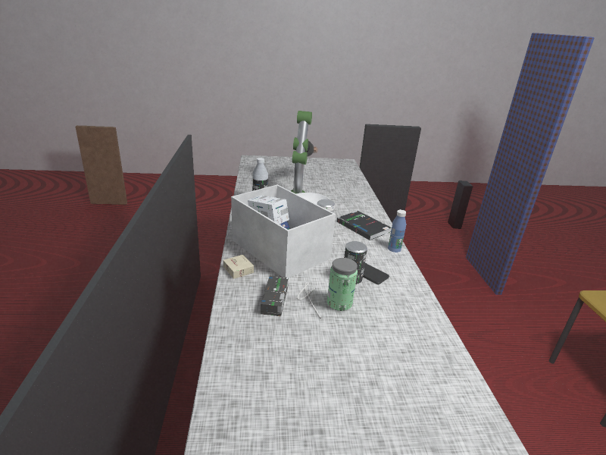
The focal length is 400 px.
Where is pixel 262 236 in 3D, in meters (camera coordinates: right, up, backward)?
(-0.129, -0.030, -1.283)

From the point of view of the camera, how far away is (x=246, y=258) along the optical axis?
128.8 centimetres

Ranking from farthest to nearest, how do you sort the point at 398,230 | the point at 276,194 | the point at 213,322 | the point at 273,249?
1. the point at 276,194
2. the point at 398,230
3. the point at 273,249
4. the point at 213,322

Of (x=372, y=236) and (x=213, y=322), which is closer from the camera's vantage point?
(x=213, y=322)

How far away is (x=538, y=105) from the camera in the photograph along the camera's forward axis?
2.32 metres

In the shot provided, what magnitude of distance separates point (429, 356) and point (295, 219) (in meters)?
0.66

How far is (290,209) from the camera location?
145.7 cm

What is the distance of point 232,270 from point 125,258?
1.060 feet

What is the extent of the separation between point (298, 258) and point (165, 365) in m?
0.91

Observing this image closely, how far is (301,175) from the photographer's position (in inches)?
68.40

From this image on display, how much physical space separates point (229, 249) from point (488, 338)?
1719mm

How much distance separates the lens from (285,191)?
1448 millimetres

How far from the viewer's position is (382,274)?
1.29 metres

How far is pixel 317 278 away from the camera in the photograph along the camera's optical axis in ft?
4.14

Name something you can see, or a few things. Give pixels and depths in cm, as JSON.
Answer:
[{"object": "box", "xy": [274, 296], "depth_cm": 111.3}, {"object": "jar", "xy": [342, 283], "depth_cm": 108.2}]

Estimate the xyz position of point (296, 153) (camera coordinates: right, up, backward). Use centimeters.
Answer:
(-2.7, 31.1, -169.4)

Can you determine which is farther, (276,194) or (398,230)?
(276,194)

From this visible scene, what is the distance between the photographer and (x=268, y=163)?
2.21 metres
